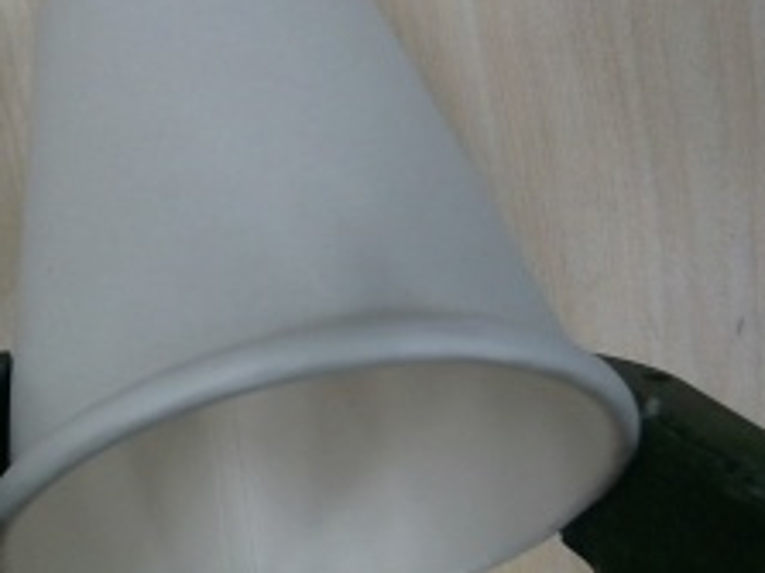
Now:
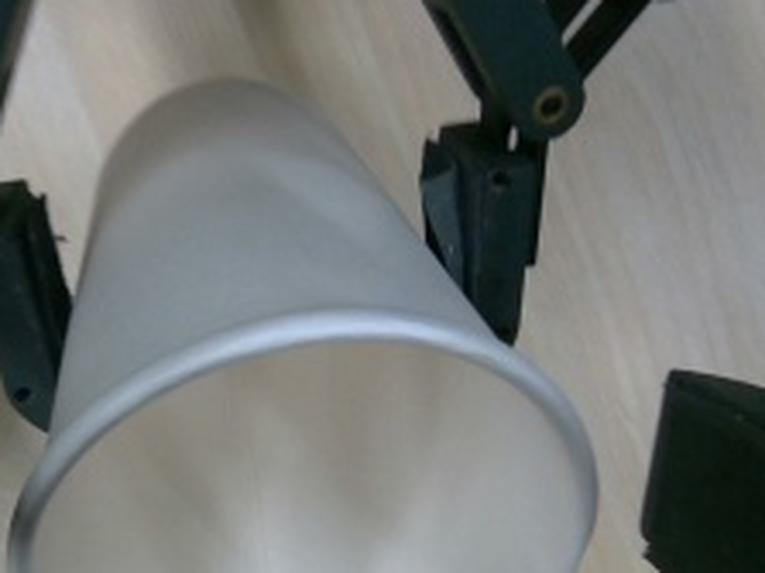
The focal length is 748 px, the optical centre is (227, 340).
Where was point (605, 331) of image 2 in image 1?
[647, 230]
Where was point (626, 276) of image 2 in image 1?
[681, 172]
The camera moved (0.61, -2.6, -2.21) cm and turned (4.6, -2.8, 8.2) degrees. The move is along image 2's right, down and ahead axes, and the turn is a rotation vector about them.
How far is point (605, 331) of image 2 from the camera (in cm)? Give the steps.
Match in image 1: (647, 230)
Lens distortion: small
With the camera's turn undone = (647, 230) rotated by (-4.6, 2.8, -8.2) degrees = (675, 226)
Parallax in y = 226 - 331 = -105 px
Pixels from centre = 226 - 340 = -114 px
Depth = (focal length * move down - pixels from centre * move ahead) / parallax = (748 * (-2.6) - (-114) * (-2.21)) / (-105) = (-1944.8 - 251.94) / (-105) = -2196.74 / (-105) = 20.9 cm
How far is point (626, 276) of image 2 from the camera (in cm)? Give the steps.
Match in image 1: (681, 172)
Lens distortion: small
With the camera's turn undone = (681, 172) rotated by (-4.6, 2.8, -8.2) degrees = (698, 164)
Parallax in y = 164 - 276 = -112 px
Pixels from centre = 164 - 340 = -176 px
Depth = (focal length * move down - pixels from centre * move ahead) / parallax = (748 * (-2.6) - (-176) * (-2.21)) / (-112) = (-1944.8 - 388.96) / (-112) = -2333.76 / (-112) = 20.8 cm
